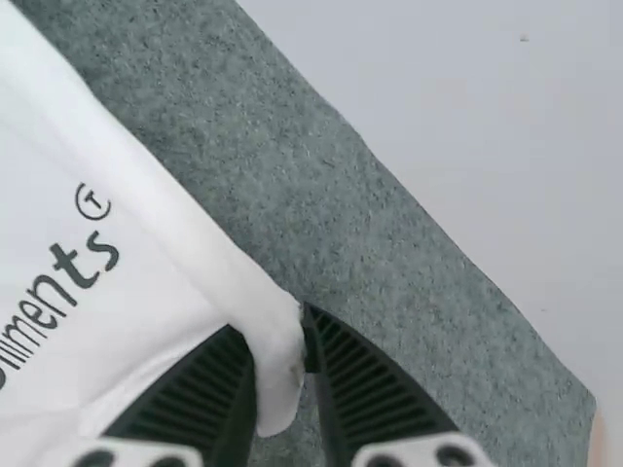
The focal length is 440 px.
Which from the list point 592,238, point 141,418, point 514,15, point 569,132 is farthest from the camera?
point 592,238

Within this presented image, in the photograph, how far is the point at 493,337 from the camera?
372 mm

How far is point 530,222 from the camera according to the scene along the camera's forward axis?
0.321m

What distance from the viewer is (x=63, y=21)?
21.3 cm

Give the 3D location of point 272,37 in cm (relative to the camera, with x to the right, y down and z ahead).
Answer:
(-3.2, -12.9, 29.0)

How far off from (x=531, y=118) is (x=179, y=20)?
0.214 meters

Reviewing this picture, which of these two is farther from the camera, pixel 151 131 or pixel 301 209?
pixel 301 209

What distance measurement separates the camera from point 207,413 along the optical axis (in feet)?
0.288

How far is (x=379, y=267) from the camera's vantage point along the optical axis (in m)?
0.309

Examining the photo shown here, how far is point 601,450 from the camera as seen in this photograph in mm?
442

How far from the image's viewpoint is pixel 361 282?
29.6cm

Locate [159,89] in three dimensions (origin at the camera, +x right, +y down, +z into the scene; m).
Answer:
(-0.087, -0.078, 0.236)

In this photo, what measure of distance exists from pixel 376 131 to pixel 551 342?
26.8 centimetres

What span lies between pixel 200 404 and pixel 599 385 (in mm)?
473

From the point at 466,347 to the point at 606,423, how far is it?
0.237 m

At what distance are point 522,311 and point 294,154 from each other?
0.259 m

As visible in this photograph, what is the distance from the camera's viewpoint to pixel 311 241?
0.910 feet

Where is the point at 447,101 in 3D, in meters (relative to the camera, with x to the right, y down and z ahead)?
(0.080, -0.084, 0.278)

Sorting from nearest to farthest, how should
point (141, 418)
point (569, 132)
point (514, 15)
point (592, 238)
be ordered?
point (141, 418)
point (514, 15)
point (569, 132)
point (592, 238)

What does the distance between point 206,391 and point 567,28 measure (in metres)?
0.241

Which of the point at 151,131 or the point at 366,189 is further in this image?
the point at 366,189

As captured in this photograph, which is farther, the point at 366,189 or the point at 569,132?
the point at 366,189

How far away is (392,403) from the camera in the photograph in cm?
8.9
